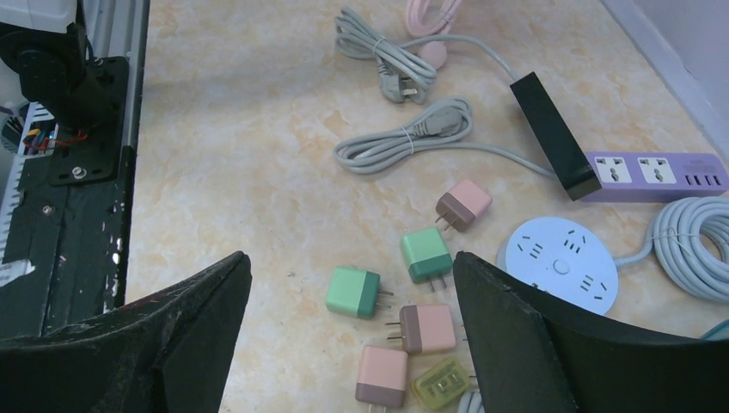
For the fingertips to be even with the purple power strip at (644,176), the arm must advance 0.206 m.
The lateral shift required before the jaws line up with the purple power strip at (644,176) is 0.311 m to the right.
